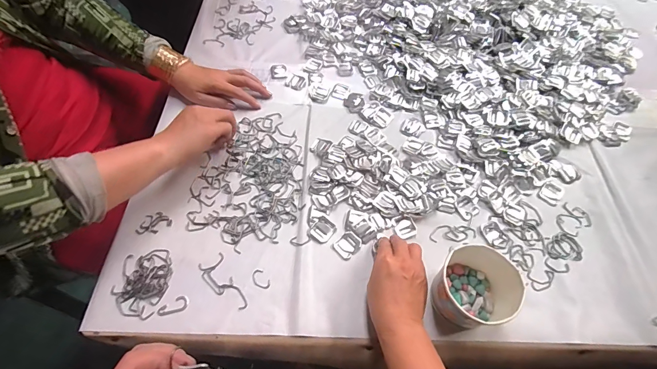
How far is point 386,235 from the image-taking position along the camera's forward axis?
49.2 centimetres

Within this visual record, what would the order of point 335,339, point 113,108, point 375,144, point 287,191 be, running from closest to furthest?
point 335,339 → point 287,191 → point 375,144 → point 113,108

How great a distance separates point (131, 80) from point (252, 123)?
0.308m

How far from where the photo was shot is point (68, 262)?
1.866ft

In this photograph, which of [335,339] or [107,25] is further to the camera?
[107,25]

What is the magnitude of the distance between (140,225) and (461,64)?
622mm

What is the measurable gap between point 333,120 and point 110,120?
431mm

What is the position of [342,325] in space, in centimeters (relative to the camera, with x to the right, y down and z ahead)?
(1.8, 17.8, 42.5)

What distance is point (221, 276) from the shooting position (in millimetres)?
452

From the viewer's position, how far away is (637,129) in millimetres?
625

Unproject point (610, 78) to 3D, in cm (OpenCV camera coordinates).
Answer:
(56.1, -21.1, 67.2)

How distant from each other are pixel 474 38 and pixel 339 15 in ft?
0.965

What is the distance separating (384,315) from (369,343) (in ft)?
0.209

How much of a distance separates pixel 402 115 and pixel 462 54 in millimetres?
185

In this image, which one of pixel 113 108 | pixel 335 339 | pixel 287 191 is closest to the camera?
pixel 335 339

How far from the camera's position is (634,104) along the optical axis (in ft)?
2.175

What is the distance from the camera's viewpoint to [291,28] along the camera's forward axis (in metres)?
0.747

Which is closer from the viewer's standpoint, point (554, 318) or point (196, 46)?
point (554, 318)

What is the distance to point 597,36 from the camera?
755 mm

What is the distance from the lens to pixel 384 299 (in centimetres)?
38.9

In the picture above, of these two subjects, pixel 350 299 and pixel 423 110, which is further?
pixel 423 110

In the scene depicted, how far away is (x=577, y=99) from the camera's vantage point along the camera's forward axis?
642mm

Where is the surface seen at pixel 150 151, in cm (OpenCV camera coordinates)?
(-22.6, -4.2, 43.0)
